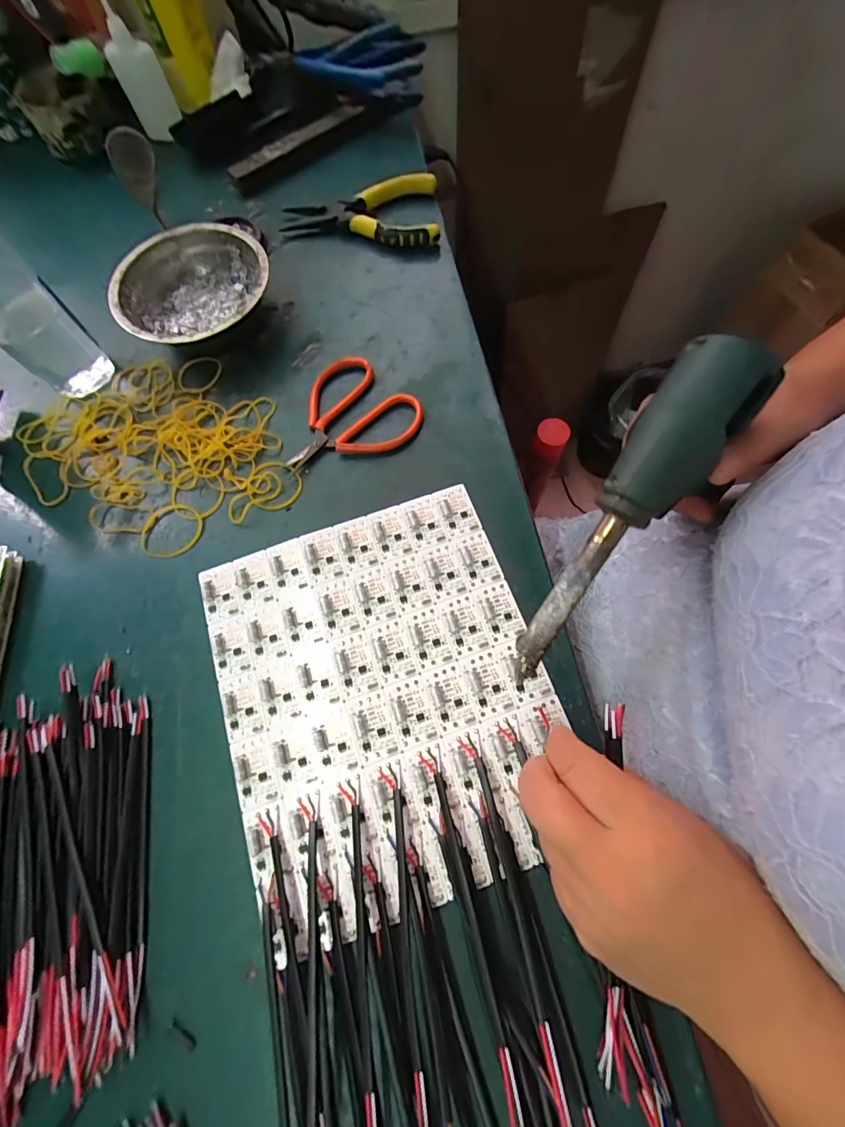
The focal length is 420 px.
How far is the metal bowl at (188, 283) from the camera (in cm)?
35.7
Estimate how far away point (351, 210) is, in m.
0.377
